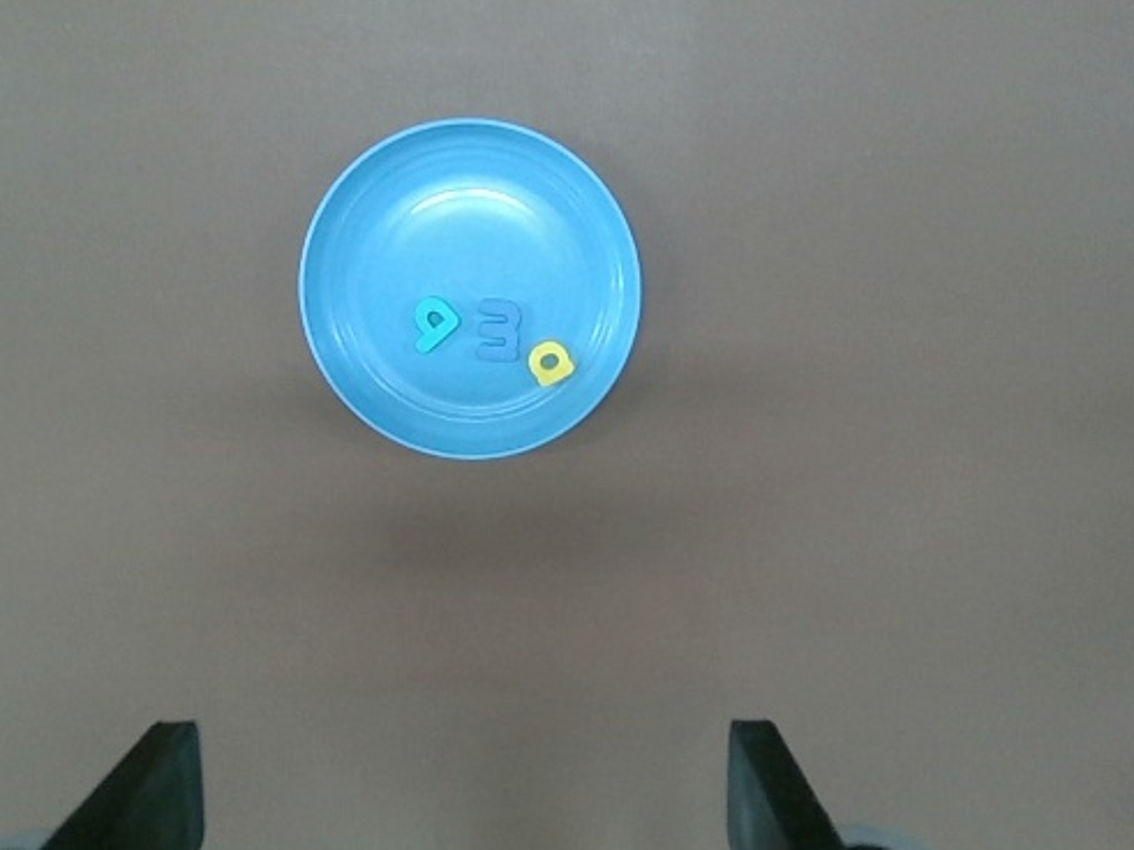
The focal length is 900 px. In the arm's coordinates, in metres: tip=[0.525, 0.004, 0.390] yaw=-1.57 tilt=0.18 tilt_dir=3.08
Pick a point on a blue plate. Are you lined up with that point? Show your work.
Blue plate: pixel (467, 255)
Where the gripper would land: (513, 335)
Gap right in the picture ≈ -0.026 m
Gap up in the picture ≈ 0.048 m
Picture right, in the arm's axes = (cos(yaw), sin(yaw)) = (cos(-1.57), sin(-1.57)) = (0.001, -1.000)
Picture up, in the arm's axes = (-sin(yaw), cos(yaw)) = (1.000, 0.001)
Move = gap right · picture right + gap up · picture up = -0.026 · (0.001, -1.000) + 0.048 · (1.000, 0.001) = (0.048, 0.026) m
New position = tip + move = (0.525, 0.004) + (0.048, 0.026) = (0.573, 0.030) m
Distance to move = √(0.048² + 0.026²) = 0.055 m
Lined up (within 0.02 m)? 0.055 ≥ 0.02, so no
